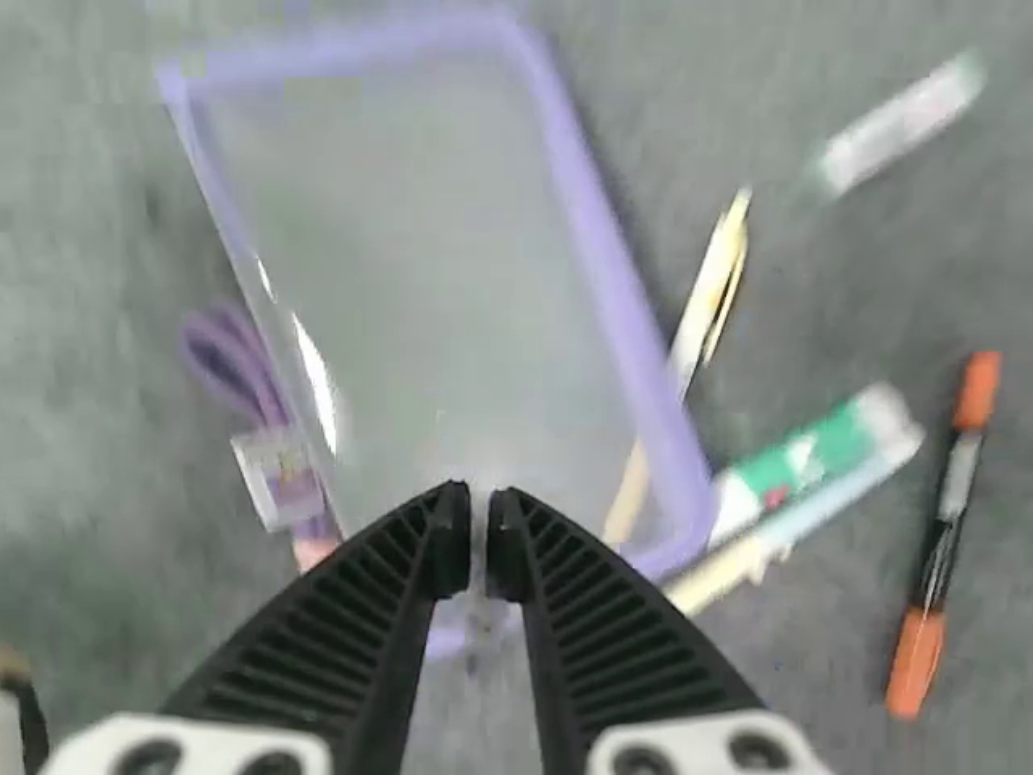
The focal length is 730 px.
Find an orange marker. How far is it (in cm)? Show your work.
Location: (936, 565)
Edges: (901, 719), (989, 351)
Apparent span = sqrt((989 - 901)**2 + (719 - 351)**2) = 378 px
Physical span ~ 14.1 cm
Distance = focal length * physical span / apparent span = 730 * 14.1 / 378 = 27.2 cm
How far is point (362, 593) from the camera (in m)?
0.101
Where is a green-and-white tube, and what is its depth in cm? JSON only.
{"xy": [815, 469], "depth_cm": 25.9}
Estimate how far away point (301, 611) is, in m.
0.095
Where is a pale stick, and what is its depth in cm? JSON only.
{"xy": [710, 297], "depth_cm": 26.6}
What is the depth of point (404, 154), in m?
0.263
